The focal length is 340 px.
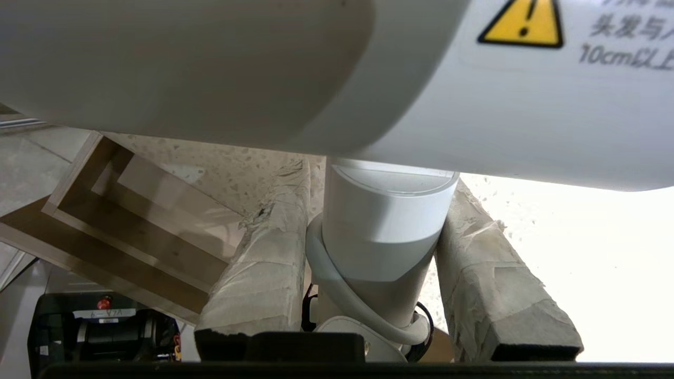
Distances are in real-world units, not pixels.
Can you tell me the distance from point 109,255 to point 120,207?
134mm

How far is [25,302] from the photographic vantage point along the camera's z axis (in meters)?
0.736

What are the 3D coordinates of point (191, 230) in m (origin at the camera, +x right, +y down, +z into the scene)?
(-0.319, 0.081, 0.751)

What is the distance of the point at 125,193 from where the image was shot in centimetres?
70.9

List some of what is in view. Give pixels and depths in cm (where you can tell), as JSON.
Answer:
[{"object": "light wood drawer", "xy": [105, 210], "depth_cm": 69.0}, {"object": "barrel", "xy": [315, 68]}, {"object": "white hair dryer", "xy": [389, 221]}]

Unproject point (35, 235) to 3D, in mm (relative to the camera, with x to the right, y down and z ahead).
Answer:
(-494, 69, 562)

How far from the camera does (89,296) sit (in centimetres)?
75.0

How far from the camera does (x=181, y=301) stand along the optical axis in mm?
634

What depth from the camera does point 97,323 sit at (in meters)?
0.771

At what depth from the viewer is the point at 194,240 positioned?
2.482 ft

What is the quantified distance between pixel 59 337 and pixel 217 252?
391 millimetres

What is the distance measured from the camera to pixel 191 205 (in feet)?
2.414

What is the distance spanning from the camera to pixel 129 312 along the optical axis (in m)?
0.778

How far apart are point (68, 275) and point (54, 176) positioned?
1.028ft

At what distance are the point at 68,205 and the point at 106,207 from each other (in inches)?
3.36
